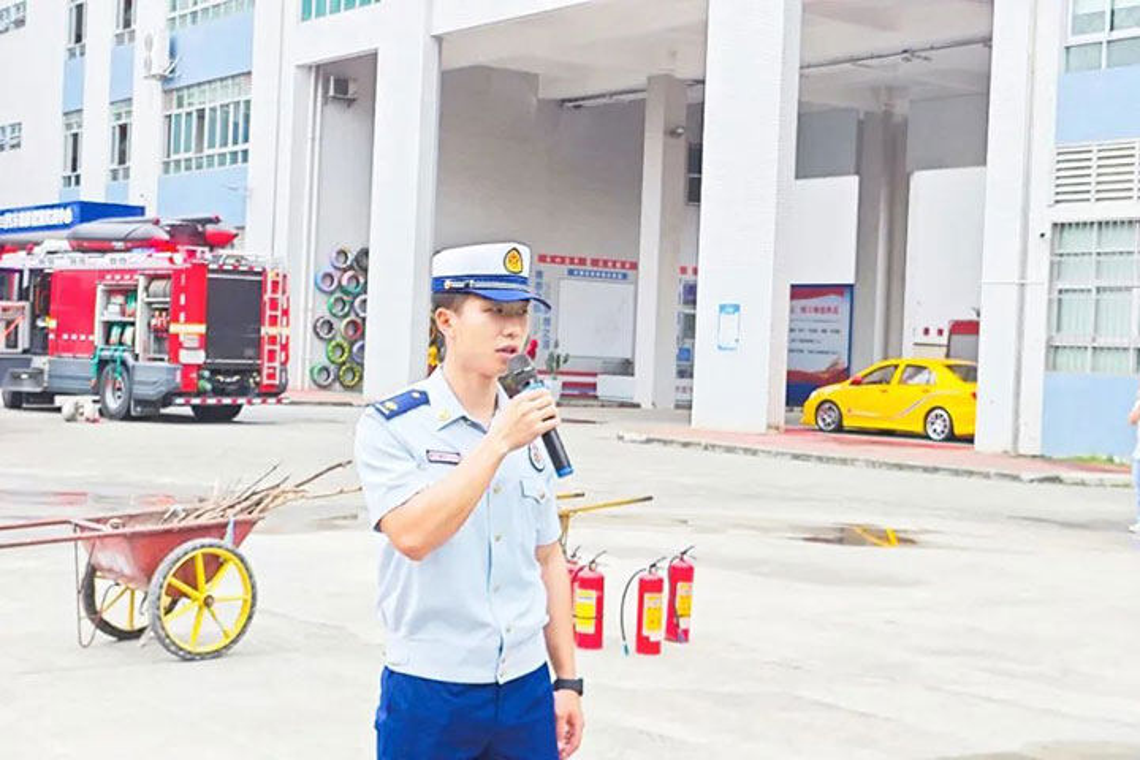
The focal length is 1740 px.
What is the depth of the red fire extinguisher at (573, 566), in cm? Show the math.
Opposite edges: (573, 548), (573, 582)
Physical size: about 18.0 cm
Size in pixels = 582 - 548 = 34 px
Distance = focal length * physical size / size in pixels = 1740 * 18.0 / 34 = 921.2 cm
